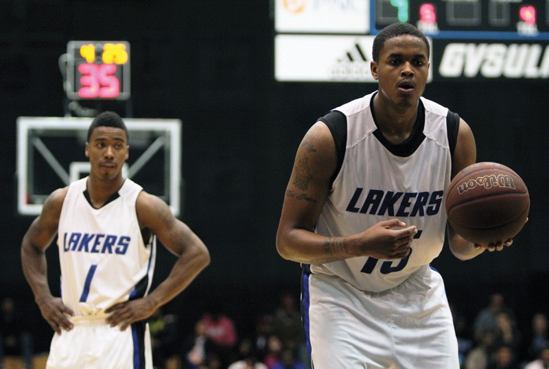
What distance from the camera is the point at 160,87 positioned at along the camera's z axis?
11.9 meters

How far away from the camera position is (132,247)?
189 inches

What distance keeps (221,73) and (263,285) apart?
4.50 metres

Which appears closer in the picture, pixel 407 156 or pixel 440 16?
pixel 407 156

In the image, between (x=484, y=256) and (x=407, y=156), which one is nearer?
(x=407, y=156)

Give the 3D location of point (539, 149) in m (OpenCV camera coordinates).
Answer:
(3.62, -0.48, 12.61)

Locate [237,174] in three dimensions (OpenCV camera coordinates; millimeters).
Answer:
(-499, -133, 12305)

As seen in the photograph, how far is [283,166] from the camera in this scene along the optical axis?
12172 millimetres

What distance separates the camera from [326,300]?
375 centimetres

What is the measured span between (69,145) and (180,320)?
16.3 feet

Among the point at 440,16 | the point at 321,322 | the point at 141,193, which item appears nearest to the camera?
the point at 321,322

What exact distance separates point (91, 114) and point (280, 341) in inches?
158

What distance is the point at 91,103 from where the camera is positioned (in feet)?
35.2

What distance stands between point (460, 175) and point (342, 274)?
62 cm

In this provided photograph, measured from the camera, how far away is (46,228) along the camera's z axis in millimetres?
4984

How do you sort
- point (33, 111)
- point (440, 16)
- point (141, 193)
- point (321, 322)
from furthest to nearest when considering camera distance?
point (33, 111)
point (440, 16)
point (141, 193)
point (321, 322)

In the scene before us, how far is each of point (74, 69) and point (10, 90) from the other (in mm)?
1652

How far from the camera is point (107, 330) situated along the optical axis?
4645 millimetres

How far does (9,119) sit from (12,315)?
2.89 meters

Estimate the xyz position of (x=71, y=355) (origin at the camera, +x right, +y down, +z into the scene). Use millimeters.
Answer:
(-1001, 843, 4539)

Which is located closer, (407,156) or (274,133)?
(407,156)

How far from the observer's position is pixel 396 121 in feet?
12.3

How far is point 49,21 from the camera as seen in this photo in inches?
463
